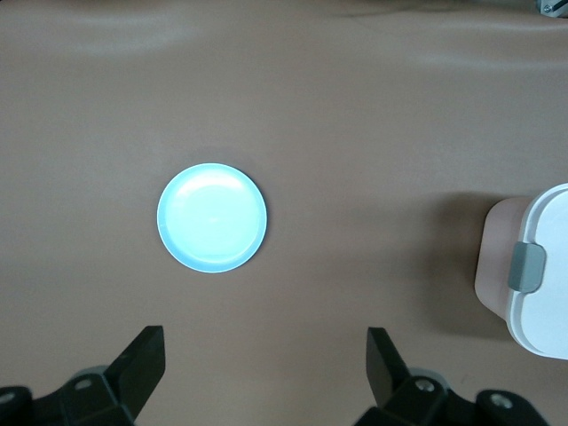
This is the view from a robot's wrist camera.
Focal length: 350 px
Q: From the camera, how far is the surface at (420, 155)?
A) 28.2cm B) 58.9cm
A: B
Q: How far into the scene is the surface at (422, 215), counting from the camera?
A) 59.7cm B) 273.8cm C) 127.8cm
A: A
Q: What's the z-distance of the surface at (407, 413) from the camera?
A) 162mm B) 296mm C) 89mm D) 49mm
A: C
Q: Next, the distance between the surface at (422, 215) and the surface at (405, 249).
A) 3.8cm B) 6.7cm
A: B
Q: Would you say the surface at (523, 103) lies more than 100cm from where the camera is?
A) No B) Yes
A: A
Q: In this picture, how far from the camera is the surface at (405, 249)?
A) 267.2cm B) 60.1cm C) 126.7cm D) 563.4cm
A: B
